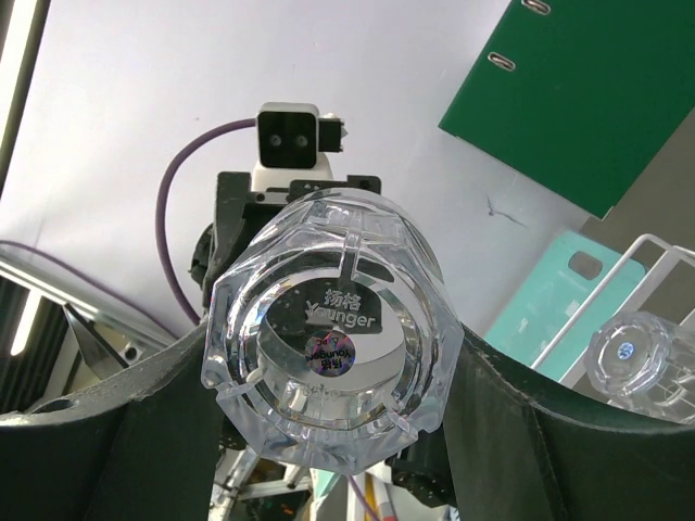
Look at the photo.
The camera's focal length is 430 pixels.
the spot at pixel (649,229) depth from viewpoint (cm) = 53.3
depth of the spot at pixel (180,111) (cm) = 73.9
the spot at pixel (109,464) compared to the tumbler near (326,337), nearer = spot at pixel (109,464)
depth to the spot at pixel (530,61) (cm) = 59.2
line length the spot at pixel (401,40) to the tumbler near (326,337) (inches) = 27.0
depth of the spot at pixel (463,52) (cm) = 67.0
